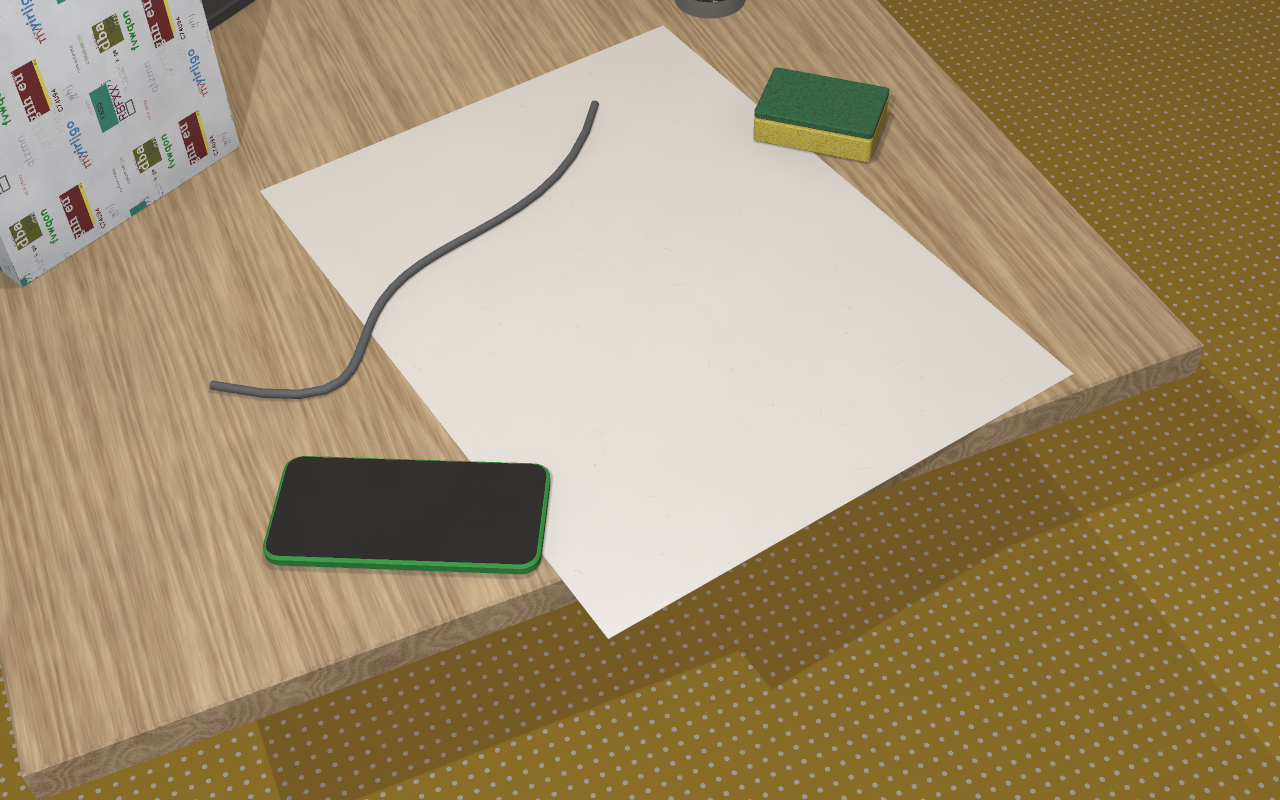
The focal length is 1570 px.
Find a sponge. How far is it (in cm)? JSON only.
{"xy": [821, 114], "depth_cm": 111.0}
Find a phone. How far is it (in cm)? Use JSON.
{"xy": [409, 515], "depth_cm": 90.4}
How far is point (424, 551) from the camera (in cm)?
88.6
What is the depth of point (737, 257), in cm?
105.4
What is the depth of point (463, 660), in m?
1.631
